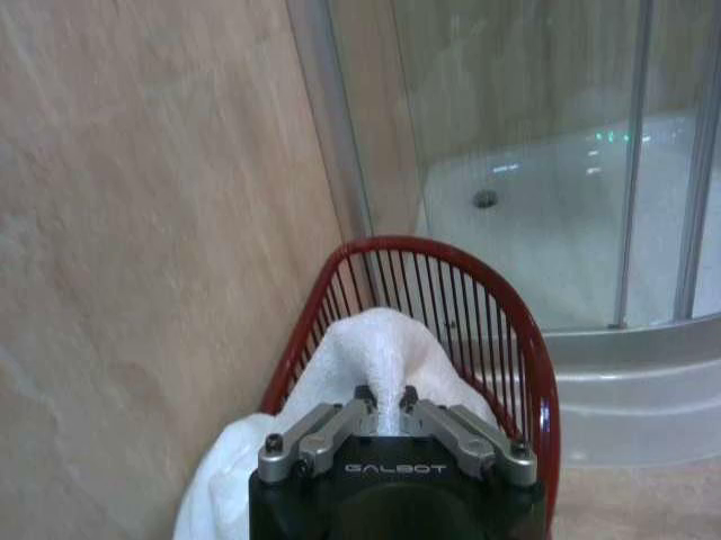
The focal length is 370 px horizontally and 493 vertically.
Which is farther out, the spot at (x=638, y=115) or the spot at (x=217, y=87)?
The spot at (x=638, y=115)
Which is farther out, the spot at (x=29, y=340) or the spot at (x=346, y=465)?
The spot at (x=29, y=340)
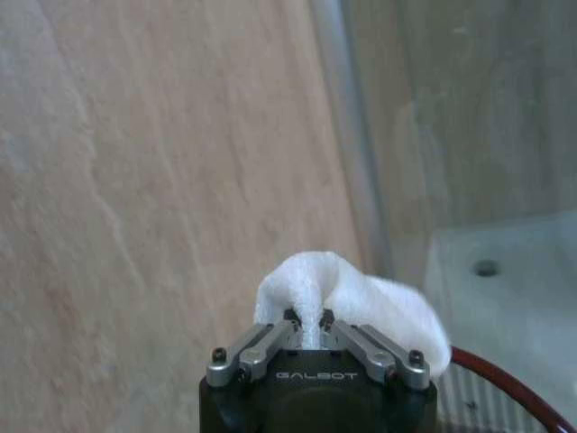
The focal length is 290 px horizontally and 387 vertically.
Which is farther out, the spot at (x=279, y=117) or the spot at (x=428, y=47)?
The spot at (x=428, y=47)
Which is farther out, the spot at (x=439, y=106) or the spot at (x=297, y=25)?
The spot at (x=439, y=106)
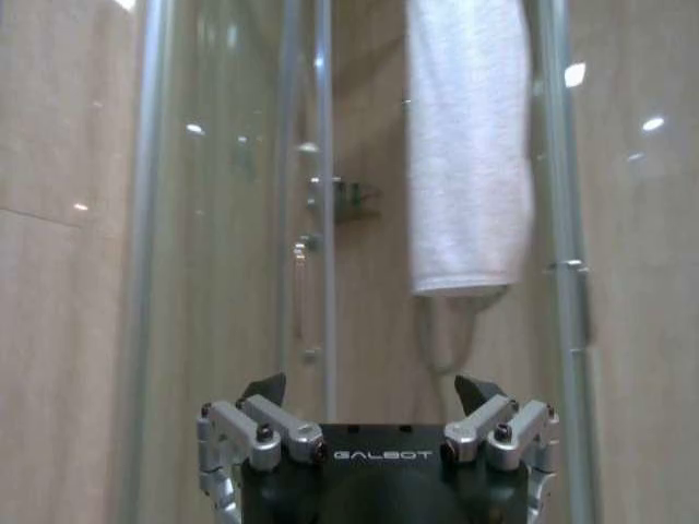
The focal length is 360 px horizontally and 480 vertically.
Which is farther out, the spot at (x=59, y=200) or the hanging white towel at (x=466, y=143)?
The spot at (x=59, y=200)
Which is farther out, the spot at (x=281, y=217) or the spot at (x=348, y=415)?
The spot at (x=348, y=415)
